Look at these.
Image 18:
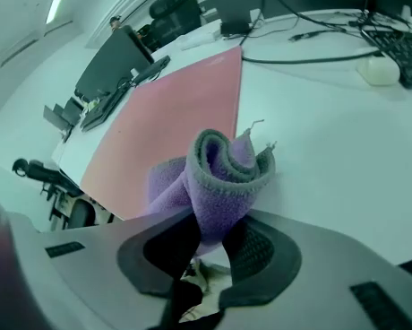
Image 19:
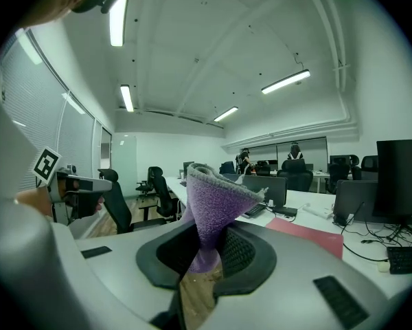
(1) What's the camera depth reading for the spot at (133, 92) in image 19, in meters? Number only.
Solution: 2.623
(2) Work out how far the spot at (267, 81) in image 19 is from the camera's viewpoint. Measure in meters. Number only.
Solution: 2.176
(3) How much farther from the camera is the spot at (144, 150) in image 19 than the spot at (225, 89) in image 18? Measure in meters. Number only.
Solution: 3.374
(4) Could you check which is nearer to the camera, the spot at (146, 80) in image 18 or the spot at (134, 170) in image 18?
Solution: spot at (134, 170) in image 18
